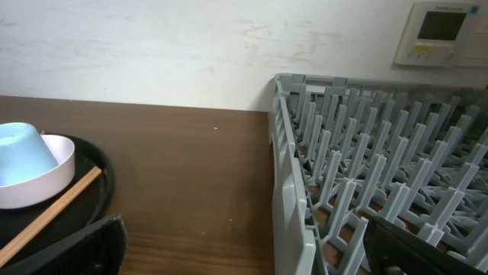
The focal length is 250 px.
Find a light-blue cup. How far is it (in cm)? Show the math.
Position in the image: (27, 160)
Edges: (28, 124), (28, 179)
Span in pixels = 179 - 124 = 55 px
Real span ≈ 6.8 cm
Depth = focal length × real span / span in pixels = 250 × 6.8 / 55 = 30.9 cm
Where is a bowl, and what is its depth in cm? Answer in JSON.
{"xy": [24, 194], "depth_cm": 29.8}
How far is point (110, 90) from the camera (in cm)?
60.9
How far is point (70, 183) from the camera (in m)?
0.35
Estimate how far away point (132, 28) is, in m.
0.54
